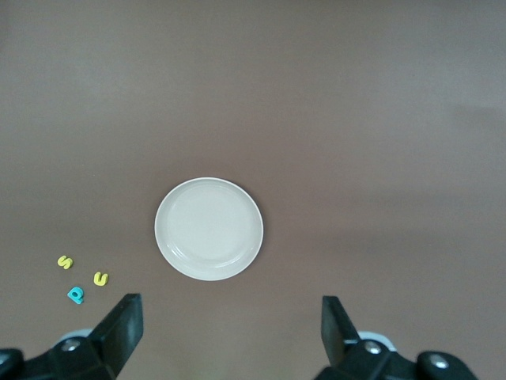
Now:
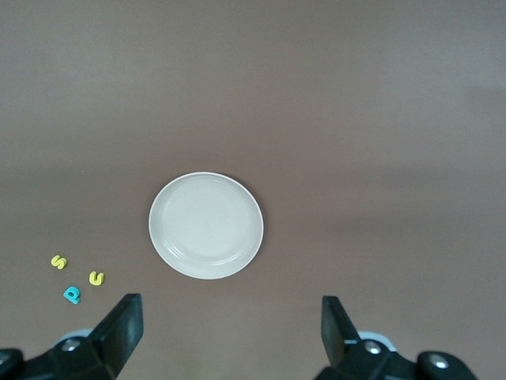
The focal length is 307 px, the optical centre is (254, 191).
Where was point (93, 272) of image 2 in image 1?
[98, 273]
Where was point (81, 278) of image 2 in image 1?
[86, 278]
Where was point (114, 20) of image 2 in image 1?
[130, 36]
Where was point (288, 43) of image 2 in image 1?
[289, 61]
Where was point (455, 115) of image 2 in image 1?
[441, 130]
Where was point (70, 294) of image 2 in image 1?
[74, 294]
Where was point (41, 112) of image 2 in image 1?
[57, 118]
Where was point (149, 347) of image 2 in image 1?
[148, 348]
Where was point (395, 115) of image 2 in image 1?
[387, 128]
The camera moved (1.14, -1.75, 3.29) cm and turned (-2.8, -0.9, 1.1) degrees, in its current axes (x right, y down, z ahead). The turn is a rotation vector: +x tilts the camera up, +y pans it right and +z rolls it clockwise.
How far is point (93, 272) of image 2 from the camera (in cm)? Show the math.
Match in image 1: (98, 273)
Lens distortion: small
Without the rotation = (98, 273) rotated by (2.8, 0.9, -1.1) degrees = (107, 259)
Shift in x = 107 - 93 = 14 px
Pixels from centre = 107 - 254 = -147 px
Depth = (focal length * move right - pixels from centre * move ahead) / shift = (307 * 1.14 - (-147) * 3.29) / 14 = (349.98 - (-483.63)) / 14 = 833.61 / 14 = 59.5 cm
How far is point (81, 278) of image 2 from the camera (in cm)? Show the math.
Match in image 1: (86, 278)
Lens distortion: small
Without the rotation = (86, 278) rotated by (2.8, 0.9, -1.1) degrees = (96, 264)
Shift in x = 96 - 81 = 15 px
Pixels from centre = 96 - 254 = -158 px
Depth = (focal length * move right - pixels from centre * move ahead) / shift = (307 * 1.14 - (-158) * 3.29) / 15 = (349.98 - (-519.82)) / 15 = 869.8 / 15 = 58.0 cm
